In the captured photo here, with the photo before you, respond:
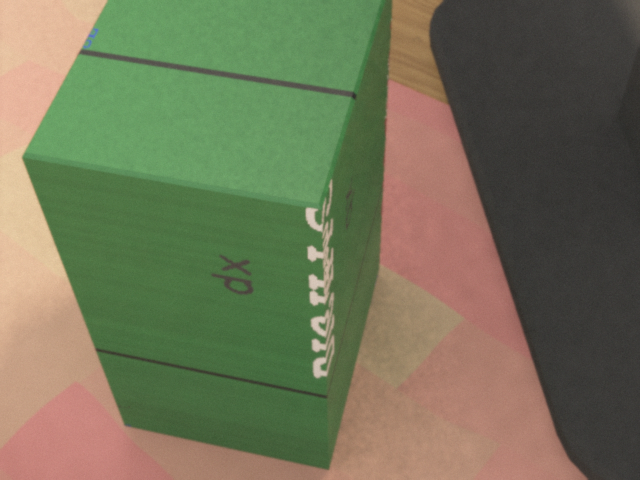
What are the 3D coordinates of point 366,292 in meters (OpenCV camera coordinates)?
(0.014, 0.016, 0.310)

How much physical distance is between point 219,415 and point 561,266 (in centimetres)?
12.1

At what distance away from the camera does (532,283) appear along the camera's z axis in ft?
1.06

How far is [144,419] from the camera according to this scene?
298mm

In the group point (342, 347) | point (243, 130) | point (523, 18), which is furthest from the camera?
point (523, 18)

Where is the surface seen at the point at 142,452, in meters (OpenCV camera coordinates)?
(-0.053, 0.063, 0.301)

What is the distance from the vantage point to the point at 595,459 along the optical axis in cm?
28.6

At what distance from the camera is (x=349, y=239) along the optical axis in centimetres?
24.8

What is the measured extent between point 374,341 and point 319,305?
100 mm

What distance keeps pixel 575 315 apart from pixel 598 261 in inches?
0.90

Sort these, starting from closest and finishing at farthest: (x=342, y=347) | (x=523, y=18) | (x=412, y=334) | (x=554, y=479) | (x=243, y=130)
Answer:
(x=243, y=130) < (x=342, y=347) < (x=554, y=479) < (x=412, y=334) < (x=523, y=18)

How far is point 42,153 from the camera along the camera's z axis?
207mm

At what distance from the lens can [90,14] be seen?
41.9 cm

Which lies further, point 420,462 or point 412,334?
point 412,334

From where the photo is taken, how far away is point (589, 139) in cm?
35.8

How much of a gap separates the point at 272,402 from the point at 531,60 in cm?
18.3

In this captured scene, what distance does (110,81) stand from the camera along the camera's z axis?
0.22 meters

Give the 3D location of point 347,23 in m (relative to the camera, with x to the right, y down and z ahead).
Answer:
(0.006, -0.049, 0.229)

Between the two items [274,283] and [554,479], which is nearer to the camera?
[274,283]

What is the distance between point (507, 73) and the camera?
0.38m

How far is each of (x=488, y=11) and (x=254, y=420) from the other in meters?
0.20

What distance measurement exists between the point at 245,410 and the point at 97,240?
75mm
